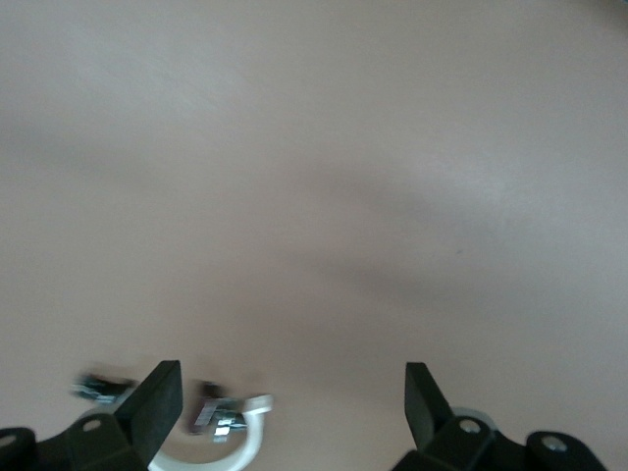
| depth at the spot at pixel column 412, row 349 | 49.6 centimeters. |
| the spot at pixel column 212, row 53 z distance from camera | 37.8 centimeters. |
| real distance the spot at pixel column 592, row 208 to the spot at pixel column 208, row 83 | 47.0 centimeters. |
